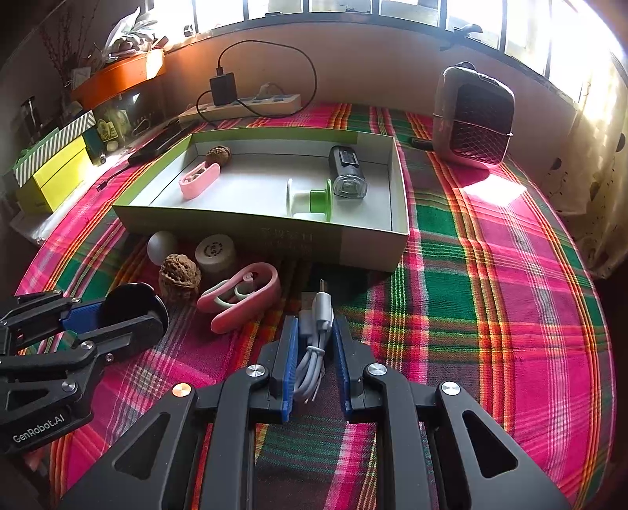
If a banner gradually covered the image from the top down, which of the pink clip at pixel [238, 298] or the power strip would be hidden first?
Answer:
the power strip
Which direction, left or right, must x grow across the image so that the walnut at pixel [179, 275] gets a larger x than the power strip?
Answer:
left
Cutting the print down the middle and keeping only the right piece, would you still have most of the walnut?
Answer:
no
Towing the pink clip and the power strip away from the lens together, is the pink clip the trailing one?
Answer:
yes
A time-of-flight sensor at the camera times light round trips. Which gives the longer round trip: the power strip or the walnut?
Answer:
the power strip
